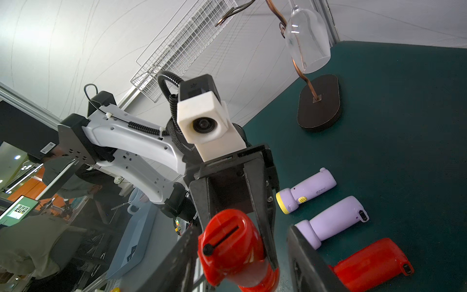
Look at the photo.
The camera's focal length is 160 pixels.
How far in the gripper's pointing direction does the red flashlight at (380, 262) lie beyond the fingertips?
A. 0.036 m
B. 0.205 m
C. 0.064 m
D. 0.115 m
C. 0.064 m
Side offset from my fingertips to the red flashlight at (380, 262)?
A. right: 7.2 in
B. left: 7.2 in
A. right: 7.2 in
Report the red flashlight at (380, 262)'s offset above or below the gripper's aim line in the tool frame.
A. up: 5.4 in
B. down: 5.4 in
B. down: 5.4 in
